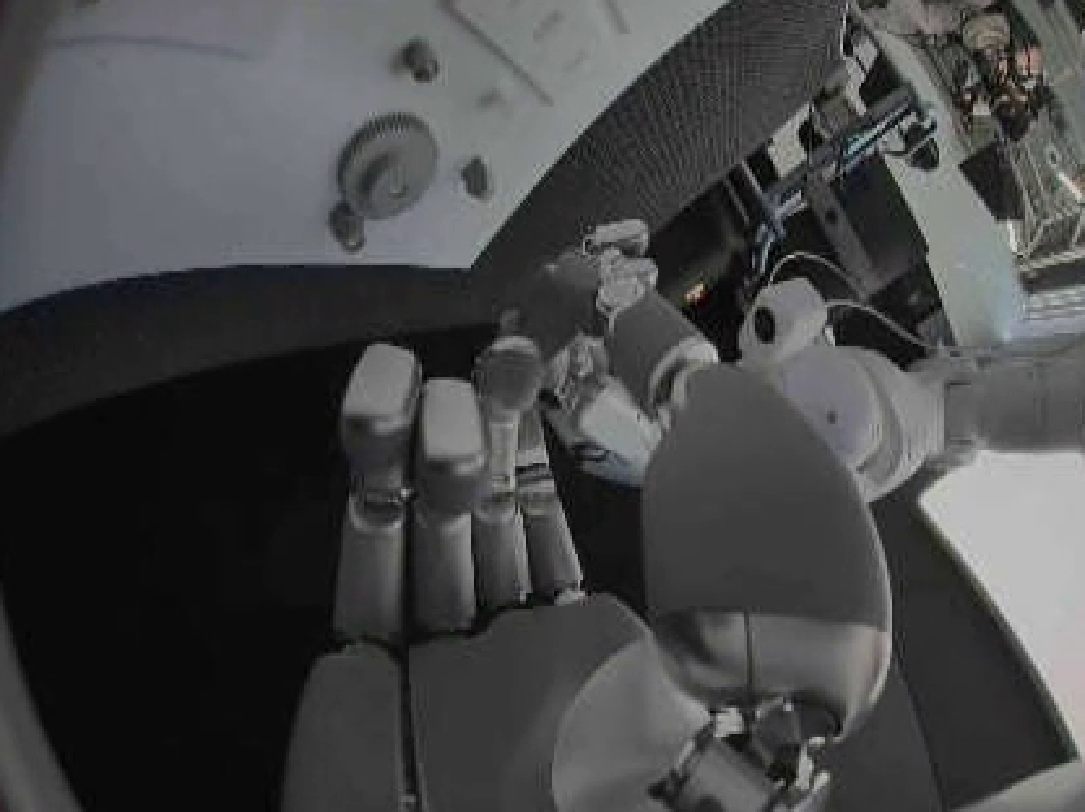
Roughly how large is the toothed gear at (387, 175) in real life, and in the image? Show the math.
Physical size ~ 4.7 cm
Edges: (387, 115), (387, 214)
Size in pixels = 214 - 115 = 99 px
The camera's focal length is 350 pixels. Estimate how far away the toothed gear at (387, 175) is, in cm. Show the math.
Distance = focal length * physical size / size in pixels = 350 * 4.7 / 99 = 16.6 cm
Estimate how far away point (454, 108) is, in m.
0.17
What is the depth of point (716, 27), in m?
0.22
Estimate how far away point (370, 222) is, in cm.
20.4
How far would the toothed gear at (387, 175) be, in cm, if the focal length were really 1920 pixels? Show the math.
Distance = focal length * physical size / size in pixels = 1920 * 4.7 / 99 = 91.2 cm
